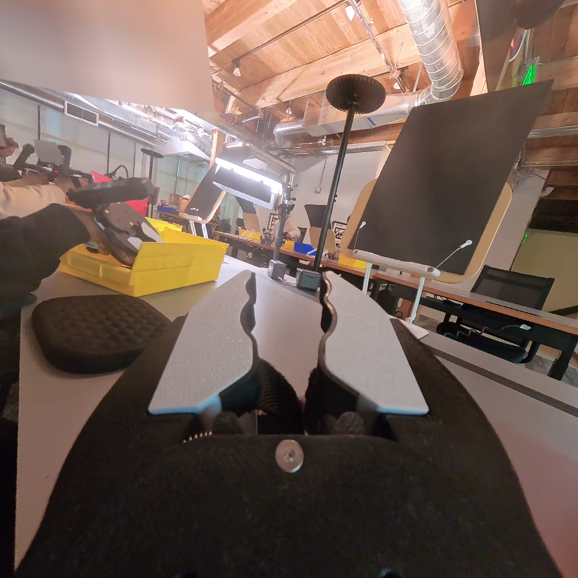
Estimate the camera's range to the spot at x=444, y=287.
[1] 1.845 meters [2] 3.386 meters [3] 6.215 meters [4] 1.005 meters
1
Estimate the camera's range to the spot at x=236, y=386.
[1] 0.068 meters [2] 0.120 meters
1
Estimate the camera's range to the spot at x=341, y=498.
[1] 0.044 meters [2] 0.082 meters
1
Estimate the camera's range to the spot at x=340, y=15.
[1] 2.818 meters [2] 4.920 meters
1
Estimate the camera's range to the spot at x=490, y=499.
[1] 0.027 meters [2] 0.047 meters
2
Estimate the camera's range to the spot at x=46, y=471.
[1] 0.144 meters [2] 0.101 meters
1
